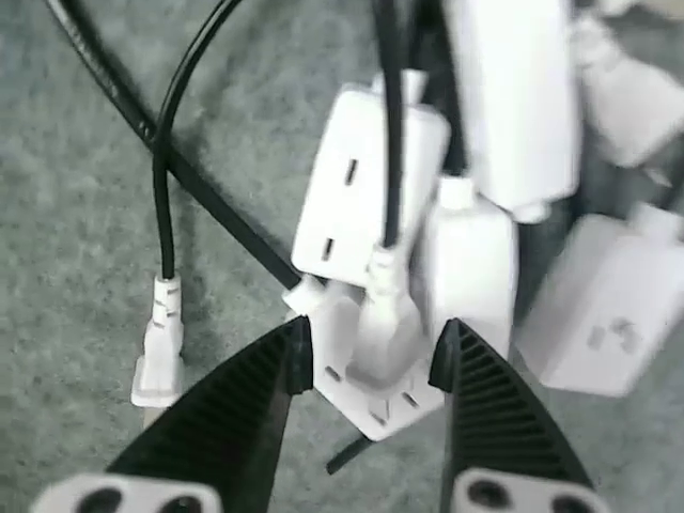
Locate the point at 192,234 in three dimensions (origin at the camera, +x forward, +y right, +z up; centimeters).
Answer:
(14.6, -4.8, 0.7)

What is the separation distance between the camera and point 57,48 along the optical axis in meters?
0.123

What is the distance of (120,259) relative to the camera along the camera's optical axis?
0.149 m

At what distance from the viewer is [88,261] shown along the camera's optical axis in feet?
0.488

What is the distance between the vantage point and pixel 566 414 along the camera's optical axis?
0.179m

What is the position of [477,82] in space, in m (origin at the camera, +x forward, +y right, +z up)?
(0.107, 0.027, 0.038)

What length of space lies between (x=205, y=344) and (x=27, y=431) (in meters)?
0.081

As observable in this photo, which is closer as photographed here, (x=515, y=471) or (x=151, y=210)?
(x=515, y=471)

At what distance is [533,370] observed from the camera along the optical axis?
0.148 m

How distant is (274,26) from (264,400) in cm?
9.1

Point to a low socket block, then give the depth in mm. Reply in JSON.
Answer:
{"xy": [369, 401], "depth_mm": 149}

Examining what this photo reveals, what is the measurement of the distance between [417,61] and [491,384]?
0.264ft

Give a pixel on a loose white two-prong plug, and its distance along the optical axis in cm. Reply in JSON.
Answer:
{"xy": [158, 347], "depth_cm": 14.8}

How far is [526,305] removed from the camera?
6.21 inches

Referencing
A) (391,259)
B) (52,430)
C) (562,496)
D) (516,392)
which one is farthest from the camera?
(52,430)

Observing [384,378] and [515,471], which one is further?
[384,378]

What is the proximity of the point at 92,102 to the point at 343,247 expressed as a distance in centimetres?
7.7

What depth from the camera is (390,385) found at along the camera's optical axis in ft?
0.453

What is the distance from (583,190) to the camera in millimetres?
142
